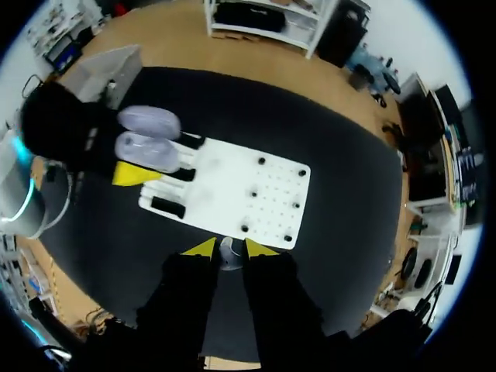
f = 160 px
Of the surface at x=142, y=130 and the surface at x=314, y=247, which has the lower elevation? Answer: The surface at x=314, y=247.
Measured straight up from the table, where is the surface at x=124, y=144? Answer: Roughly 186 mm.
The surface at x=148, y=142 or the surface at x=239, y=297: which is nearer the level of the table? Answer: The surface at x=239, y=297.
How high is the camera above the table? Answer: Roughly 286 mm.
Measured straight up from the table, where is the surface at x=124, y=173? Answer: Roughly 175 mm.
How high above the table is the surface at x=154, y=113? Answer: Roughly 196 mm.
